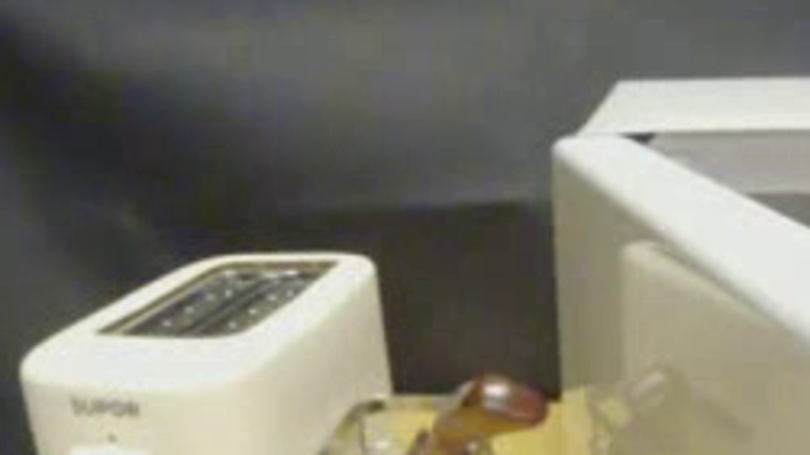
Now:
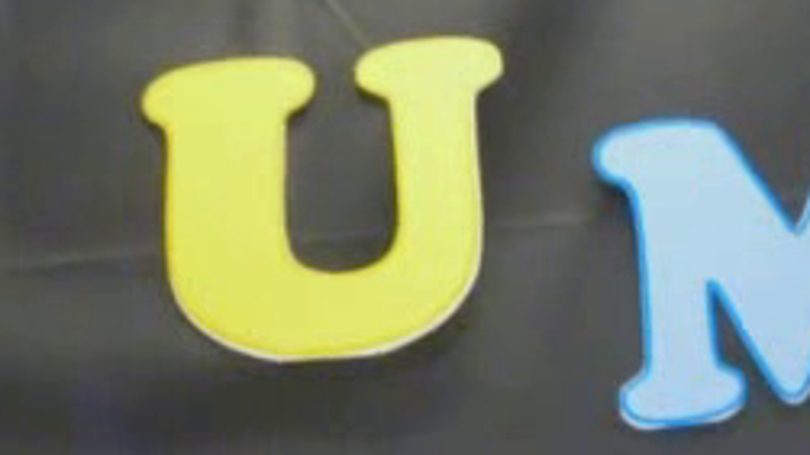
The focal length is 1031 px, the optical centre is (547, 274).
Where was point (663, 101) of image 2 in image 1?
out of view
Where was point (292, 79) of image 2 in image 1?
out of view
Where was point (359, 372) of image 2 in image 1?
out of view
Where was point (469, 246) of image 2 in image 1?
out of view
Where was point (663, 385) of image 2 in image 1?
out of view
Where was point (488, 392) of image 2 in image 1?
out of view
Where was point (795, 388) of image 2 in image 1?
out of view
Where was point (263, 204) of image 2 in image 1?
out of view
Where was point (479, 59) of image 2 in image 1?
out of view
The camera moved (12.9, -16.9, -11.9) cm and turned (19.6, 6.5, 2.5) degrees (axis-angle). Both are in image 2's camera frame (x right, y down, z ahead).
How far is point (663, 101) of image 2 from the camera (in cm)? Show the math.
Match in image 1: out of view, so can't triangulate
Depth ≈ 100.3 cm
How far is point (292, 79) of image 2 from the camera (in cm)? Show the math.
Match in image 1: out of view, so can't triangulate
Depth ≈ 98.7 cm
